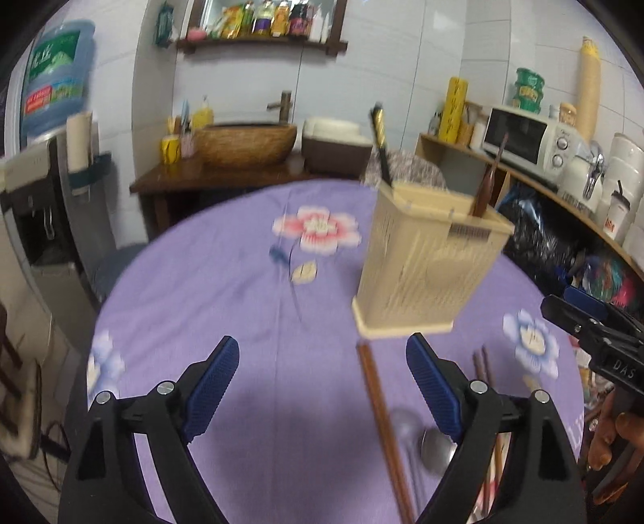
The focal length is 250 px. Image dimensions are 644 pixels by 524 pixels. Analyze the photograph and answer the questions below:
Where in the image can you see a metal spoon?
[436, 443]

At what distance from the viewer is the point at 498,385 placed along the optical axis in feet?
0.712

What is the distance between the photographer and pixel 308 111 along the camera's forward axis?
3.213 feet

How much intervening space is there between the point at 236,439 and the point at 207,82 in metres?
1.240

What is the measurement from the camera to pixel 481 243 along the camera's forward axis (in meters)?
0.196

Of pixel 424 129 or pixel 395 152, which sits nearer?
pixel 395 152

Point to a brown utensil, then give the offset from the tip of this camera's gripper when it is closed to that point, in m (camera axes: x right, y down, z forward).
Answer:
[488, 181], offset (0.186, -0.134, 0.088)

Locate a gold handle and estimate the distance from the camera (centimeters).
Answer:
[380, 141], 19.5 centimeters

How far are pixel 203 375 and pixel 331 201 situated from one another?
501 mm

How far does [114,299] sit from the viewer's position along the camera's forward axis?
23.7cm

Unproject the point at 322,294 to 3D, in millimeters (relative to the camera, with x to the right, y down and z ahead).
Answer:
(-1, 30, 309)

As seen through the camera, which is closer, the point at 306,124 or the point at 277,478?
the point at 277,478

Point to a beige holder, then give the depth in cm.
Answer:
(426, 262), 20.3 cm

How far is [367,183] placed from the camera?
2.629 feet

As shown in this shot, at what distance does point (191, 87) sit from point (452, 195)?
3.844 feet

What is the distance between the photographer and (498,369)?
236 mm

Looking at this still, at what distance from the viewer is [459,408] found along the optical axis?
0.062m

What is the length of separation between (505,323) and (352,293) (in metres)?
0.253

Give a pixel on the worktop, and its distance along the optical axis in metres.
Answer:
[201, 282], 0.291 metres

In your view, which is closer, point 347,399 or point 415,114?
point 347,399

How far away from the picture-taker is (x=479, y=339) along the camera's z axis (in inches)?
10.85

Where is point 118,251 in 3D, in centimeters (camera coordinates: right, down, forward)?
(-76.9, -7.2, 69.2)
